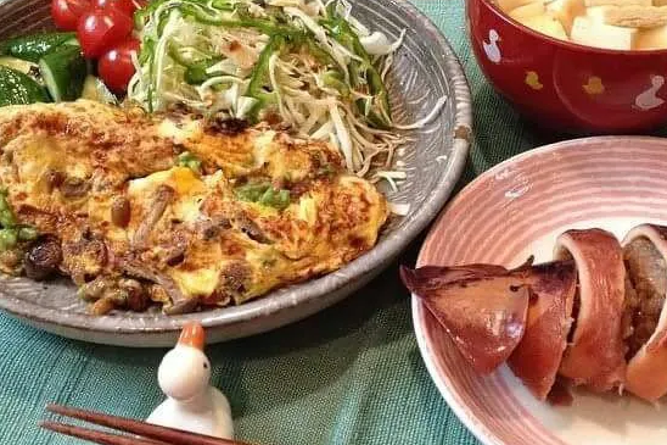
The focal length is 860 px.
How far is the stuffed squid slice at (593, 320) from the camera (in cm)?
27.4
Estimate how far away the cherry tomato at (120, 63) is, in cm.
40.0
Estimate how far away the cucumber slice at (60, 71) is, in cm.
39.3
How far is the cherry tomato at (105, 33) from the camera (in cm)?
39.6
